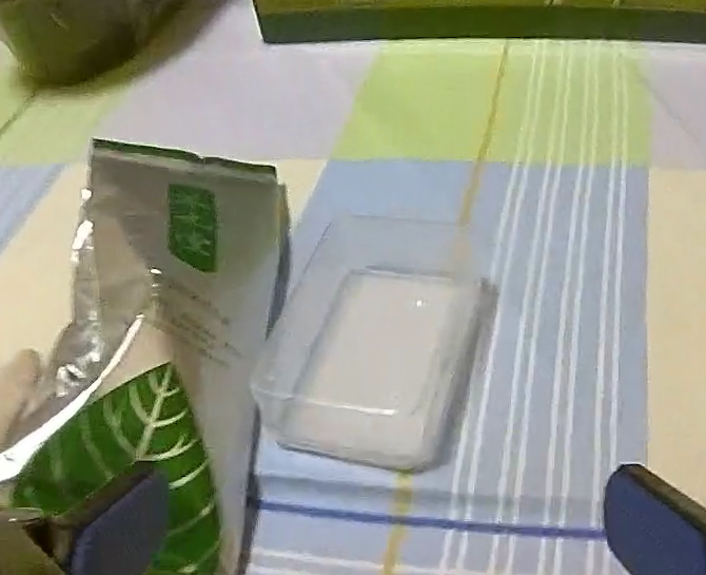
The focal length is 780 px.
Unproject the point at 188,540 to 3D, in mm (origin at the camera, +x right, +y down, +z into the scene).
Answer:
(-49, 75, 223)

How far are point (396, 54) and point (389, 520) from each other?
275mm

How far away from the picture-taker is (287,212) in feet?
1.122

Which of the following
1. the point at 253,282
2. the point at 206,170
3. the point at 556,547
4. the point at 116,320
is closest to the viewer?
the point at 556,547

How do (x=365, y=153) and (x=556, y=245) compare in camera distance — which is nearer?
(x=556, y=245)

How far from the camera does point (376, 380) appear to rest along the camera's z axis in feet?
0.890

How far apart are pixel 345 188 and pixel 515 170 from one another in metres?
0.075

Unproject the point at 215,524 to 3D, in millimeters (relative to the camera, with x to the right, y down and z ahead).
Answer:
(-42, 71, 228)

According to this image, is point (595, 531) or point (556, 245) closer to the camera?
point (595, 531)

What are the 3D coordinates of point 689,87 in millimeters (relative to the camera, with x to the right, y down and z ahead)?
(169, -102, 365)

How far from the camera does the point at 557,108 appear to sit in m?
0.365

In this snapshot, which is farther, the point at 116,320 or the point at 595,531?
the point at 116,320

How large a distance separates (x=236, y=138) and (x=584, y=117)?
171 mm

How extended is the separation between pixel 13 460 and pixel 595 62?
333mm

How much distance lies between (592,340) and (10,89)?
0.402 metres

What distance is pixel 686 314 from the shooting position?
268 millimetres

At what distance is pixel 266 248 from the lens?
0.305 metres

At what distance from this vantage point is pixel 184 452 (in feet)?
0.754

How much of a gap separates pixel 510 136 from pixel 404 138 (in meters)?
0.050

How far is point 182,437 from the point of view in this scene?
23.1 centimetres

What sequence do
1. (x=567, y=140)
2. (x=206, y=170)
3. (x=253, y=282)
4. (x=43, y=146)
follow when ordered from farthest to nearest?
1. (x=43, y=146)
2. (x=567, y=140)
3. (x=206, y=170)
4. (x=253, y=282)

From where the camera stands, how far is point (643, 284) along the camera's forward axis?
28.1 centimetres

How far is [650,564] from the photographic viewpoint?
109 millimetres
